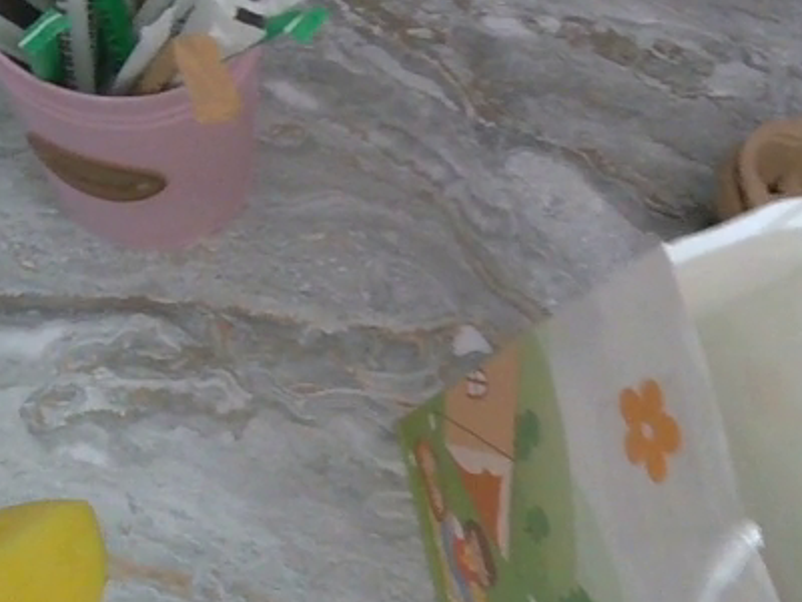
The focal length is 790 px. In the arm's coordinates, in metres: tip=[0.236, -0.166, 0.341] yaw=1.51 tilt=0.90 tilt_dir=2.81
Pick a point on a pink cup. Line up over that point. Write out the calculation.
Pink cup: pixel (145, 177)
Going straight down, the gripper lands at: (281, 575)
Gap right in the picture ≈ -0.080 m
Gap up in the picture ≈ 0.154 m
Picture right, in the arm's axes = (cos(yaw), sin(yaw)) = (cos(1.51), sin(1.51)) = (0.061, 0.998)
Picture up, in the arm's axes = (-sin(yaw), cos(yaw)) = (-0.998, 0.061)
Move = gap right × picture right + gap up × picture up = -0.080 × (0.061, 0.998) + 0.154 × (-0.998, 0.061) = (-0.159, -0.070) m
Target = tip + move = (0.236, -0.166) + (-0.159, -0.070) = (0.077, -0.236) m
Length of the move = √((-0.159)² + (-0.070)²) = 0.174 m
Lined up already (within 0.02 m)? 0.174 ≥ 0.02, so no
